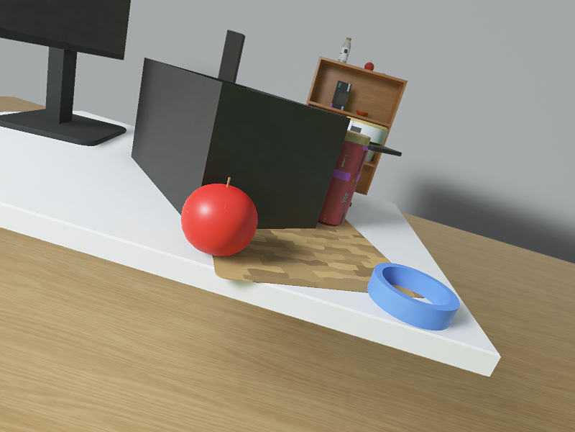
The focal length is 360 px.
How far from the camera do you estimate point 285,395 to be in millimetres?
1411

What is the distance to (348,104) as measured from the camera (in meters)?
2.418

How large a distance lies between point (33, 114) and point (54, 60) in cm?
12.6

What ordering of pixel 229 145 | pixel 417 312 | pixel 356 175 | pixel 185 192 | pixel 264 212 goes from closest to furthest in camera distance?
1. pixel 417 312
2. pixel 229 145
3. pixel 185 192
4. pixel 264 212
5. pixel 356 175

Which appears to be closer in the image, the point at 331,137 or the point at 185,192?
the point at 185,192

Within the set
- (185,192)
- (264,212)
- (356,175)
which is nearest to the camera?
(185,192)

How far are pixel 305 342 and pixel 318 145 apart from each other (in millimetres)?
1463

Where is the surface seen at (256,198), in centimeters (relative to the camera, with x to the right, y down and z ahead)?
(-4.0, -2.3, 46.0)

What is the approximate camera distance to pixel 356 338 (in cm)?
190.7

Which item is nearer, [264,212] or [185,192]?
[185,192]

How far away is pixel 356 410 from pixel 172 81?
142.8 centimetres

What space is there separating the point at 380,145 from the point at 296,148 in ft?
0.937

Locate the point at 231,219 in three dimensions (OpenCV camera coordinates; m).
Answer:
(-0.054, 0.003, 0.342)

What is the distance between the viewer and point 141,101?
59.8cm

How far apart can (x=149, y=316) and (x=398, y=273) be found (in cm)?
147.0

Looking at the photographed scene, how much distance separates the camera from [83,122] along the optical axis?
753 millimetres

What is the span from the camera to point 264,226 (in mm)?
488

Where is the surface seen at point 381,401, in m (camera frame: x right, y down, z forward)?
(0.402, 0.793, 1.524)

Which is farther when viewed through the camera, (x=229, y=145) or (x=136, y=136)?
(x=136, y=136)

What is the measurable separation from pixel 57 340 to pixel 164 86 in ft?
4.208

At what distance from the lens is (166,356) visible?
1.434 metres

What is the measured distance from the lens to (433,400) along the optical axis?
5.304 feet

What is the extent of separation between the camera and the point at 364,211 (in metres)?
0.739
